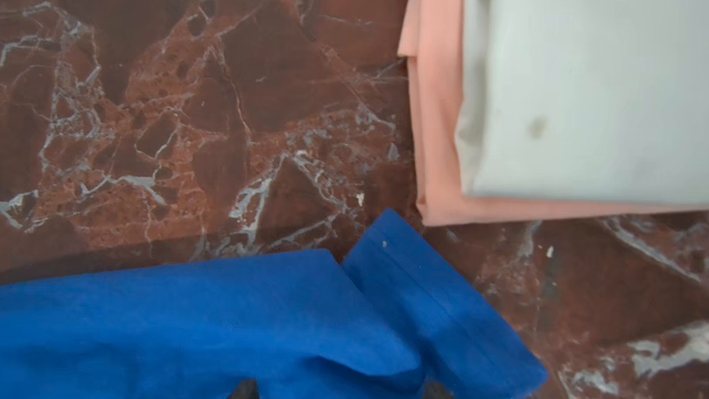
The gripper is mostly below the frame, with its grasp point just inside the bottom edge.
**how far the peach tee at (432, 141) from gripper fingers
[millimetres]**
108 millimetres

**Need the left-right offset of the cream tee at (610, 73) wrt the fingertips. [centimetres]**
right: 10.2 centimetres

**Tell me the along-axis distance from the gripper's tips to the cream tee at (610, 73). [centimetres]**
5.8 centimetres

